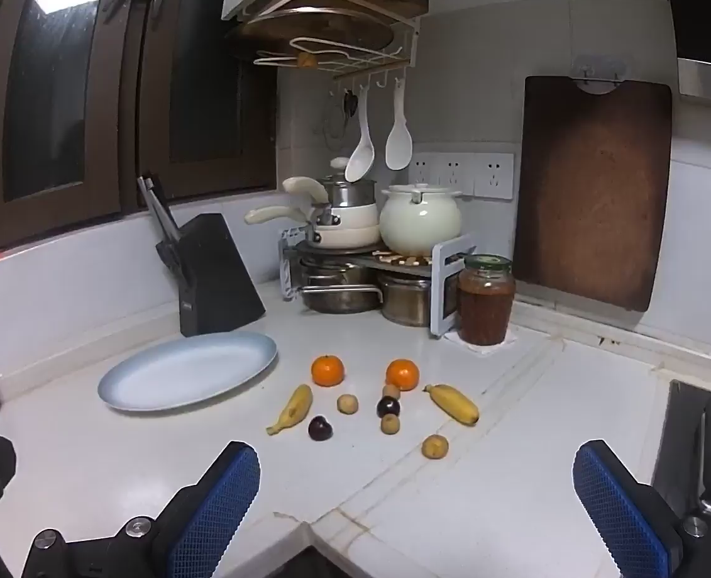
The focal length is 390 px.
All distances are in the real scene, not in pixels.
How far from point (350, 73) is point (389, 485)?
79.6 centimetres

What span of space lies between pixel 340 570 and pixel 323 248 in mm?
598

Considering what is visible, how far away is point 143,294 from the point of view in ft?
2.313

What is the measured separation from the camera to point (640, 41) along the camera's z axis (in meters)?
0.414

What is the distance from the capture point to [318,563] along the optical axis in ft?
1.042

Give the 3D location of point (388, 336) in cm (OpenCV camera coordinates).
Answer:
(5.9, 8.5, 69.4)

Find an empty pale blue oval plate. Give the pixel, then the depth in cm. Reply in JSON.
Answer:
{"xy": [188, 370], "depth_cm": 59.0}

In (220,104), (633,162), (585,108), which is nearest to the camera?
(633,162)

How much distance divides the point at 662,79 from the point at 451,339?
59.9 cm

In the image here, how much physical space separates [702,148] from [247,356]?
0.822m

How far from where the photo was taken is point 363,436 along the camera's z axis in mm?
425

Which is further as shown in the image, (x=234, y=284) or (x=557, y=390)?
(x=234, y=284)

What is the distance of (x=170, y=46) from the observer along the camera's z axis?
2.165 ft

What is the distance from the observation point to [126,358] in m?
0.587

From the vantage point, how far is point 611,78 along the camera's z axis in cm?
47.7

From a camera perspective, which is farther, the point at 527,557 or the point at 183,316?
the point at 183,316

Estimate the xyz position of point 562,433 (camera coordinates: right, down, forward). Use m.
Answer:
(0.247, 0.171, 0.395)

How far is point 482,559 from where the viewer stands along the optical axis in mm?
249
